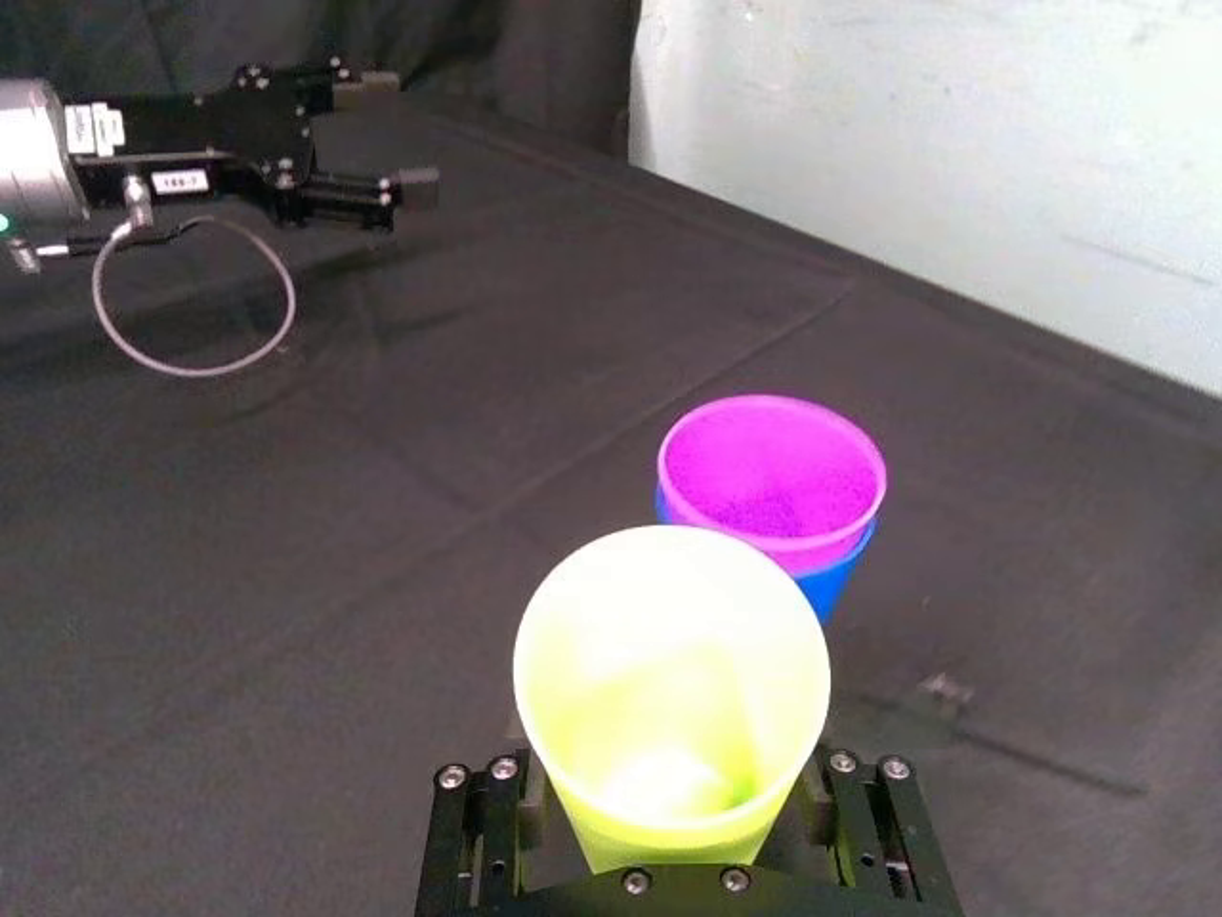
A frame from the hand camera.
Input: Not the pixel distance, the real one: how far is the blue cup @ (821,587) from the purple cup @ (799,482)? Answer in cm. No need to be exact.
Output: Approximately 5 cm
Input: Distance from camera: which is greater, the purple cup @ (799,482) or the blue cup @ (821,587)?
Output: The purple cup
